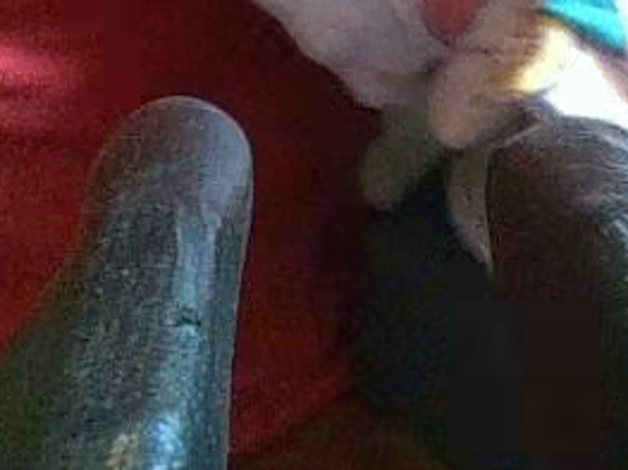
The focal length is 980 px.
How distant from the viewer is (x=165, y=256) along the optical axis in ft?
0.232

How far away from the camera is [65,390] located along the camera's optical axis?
0.062 metres

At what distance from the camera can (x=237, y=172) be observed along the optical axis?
0.301ft

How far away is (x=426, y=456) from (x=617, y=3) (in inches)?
18.67

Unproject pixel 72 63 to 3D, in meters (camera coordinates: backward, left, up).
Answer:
(-0.488, 0.125, 0.088)

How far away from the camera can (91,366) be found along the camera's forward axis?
0.063m

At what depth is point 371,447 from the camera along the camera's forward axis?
0.823 m

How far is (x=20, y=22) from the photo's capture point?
45.1 cm

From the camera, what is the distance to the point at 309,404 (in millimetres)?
808

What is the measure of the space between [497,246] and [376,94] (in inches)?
17.03

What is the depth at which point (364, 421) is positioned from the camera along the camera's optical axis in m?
0.838

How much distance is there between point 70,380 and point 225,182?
29 millimetres

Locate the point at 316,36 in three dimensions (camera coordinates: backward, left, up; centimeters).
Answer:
(-48.7, -0.1, 10.2)

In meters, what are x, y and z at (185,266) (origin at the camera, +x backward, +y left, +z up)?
(-0.070, 0.009, -0.002)

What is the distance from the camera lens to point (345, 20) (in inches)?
18.96
